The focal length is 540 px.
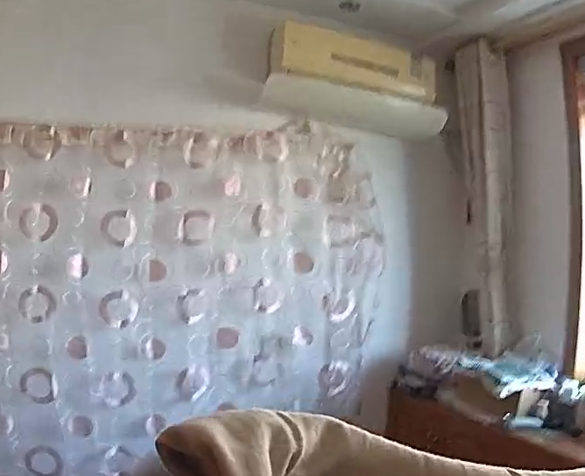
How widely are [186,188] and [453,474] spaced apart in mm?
2079

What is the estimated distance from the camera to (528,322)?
222.9cm

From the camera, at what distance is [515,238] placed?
2.354 metres

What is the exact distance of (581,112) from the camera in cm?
207.1

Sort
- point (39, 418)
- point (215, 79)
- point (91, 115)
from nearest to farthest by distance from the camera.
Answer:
point (39, 418), point (91, 115), point (215, 79)

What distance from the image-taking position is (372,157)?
2.524m

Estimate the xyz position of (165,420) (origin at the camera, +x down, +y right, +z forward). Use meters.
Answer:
(0.729, -0.518, 2.050)

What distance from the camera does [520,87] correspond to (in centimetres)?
237.6

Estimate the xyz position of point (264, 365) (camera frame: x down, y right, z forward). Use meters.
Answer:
(0.538, -0.119, 2.227)

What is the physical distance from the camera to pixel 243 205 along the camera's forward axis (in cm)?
223.6

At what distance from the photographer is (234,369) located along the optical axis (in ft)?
7.181

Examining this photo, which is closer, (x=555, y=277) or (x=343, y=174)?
(x=555, y=277)

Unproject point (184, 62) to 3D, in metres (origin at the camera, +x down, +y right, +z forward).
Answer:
(-0.769, -0.440, 2.206)

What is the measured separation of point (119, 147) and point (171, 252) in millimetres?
473

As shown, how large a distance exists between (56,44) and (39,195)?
0.664 metres

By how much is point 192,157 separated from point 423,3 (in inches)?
51.08

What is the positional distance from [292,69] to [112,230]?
0.983 m

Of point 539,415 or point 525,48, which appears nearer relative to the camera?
point 539,415

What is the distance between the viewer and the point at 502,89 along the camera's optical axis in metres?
2.409

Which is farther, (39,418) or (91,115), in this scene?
(91,115)

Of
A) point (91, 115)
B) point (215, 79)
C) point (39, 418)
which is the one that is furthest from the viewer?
point (215, 79)

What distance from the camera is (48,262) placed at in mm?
1912

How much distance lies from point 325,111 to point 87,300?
4.178ft
